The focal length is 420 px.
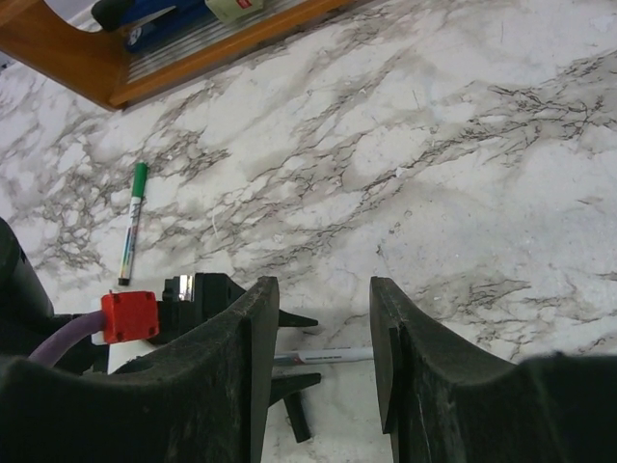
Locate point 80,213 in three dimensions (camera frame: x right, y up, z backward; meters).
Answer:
(-0.285, 0.022, -0.549)

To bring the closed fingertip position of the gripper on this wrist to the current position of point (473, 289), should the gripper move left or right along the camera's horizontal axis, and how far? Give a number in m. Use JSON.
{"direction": "right", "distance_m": 0.108}

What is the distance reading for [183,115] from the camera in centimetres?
49.6

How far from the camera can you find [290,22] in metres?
0.417

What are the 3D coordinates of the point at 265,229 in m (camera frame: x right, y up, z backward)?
(-0.038, 0.002, -0.388)

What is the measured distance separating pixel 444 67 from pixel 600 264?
0.637 feet

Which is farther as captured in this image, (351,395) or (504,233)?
(351,395)

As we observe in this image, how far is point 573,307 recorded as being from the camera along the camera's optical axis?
24.5 cm

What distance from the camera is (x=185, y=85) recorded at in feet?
1.671

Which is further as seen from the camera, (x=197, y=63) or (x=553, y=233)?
(x=197, y=63)

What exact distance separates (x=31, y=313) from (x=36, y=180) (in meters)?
0.518

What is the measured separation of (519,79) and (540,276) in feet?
0.490

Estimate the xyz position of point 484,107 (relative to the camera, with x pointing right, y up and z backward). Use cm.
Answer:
(13.5, 9.5, -30.9)

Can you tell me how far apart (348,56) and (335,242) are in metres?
0.181

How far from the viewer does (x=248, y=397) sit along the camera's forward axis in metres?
0.100

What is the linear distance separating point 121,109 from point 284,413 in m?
0.442

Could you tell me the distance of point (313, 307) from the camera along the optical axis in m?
0.341

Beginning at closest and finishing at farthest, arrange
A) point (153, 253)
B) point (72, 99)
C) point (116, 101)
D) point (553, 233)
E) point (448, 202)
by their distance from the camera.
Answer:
point (553, 233), point (448, 202), point (153, 253), point (116, 101), point (72, 99)

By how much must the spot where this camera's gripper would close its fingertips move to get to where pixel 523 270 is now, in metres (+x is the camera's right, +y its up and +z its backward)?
(0.137, -0.007, -0.116)

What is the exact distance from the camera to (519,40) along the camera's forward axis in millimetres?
309

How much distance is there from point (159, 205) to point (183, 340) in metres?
0.408

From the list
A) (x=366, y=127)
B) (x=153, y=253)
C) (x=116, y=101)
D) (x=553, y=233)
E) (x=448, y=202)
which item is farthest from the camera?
(x=116, y=101)

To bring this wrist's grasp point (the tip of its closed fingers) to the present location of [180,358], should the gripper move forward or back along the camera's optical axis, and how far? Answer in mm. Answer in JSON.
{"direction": "back", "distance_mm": 70}

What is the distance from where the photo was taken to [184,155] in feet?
1.558

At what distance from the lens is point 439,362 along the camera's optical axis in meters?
0.071

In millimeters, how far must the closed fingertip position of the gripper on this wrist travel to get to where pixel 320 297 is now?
194

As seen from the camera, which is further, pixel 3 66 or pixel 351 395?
pixel 3 66
